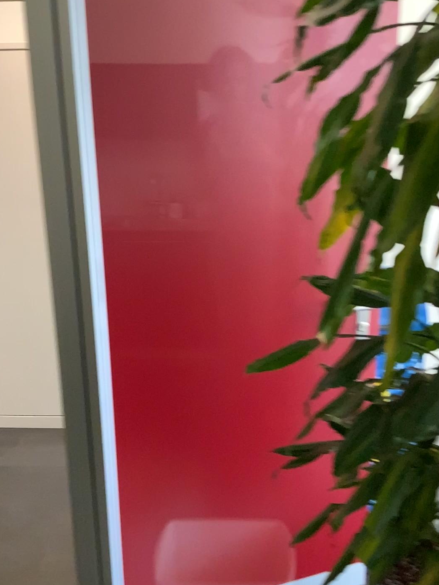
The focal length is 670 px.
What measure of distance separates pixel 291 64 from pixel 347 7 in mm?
1007

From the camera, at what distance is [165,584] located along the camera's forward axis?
2051 mm

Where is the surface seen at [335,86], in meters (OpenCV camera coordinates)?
(0.32, -0.56, 1.85)

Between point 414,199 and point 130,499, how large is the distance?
1.49 m

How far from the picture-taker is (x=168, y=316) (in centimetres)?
183

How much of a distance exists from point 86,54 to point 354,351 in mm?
1003

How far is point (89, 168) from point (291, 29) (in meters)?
0.66

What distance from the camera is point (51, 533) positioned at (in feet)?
8.53

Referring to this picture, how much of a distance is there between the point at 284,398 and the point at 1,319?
189cm

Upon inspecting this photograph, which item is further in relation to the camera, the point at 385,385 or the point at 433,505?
the point at 385,385

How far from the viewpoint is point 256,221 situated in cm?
186

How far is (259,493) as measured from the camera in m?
2.08

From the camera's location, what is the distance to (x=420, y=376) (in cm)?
97

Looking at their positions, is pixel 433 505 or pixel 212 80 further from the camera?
pixel 212 80

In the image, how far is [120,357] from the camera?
1.81 meters

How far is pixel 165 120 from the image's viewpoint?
1700 millimetres

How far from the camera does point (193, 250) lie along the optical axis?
1.81 metres

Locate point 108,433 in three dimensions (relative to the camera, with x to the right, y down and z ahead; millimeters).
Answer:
(-306, 388, 1833)

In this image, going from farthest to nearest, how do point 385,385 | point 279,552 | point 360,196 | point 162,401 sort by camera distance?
point 279,552, point 162,401, point 385,385, point 360,196

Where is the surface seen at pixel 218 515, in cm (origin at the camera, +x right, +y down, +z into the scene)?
(0, 69, 205)

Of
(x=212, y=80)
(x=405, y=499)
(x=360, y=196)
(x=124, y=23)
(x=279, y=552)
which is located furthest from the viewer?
(x=279, y=552)

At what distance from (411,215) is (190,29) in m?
1.16

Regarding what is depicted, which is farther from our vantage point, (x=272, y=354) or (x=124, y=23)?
(x=124, y=23)
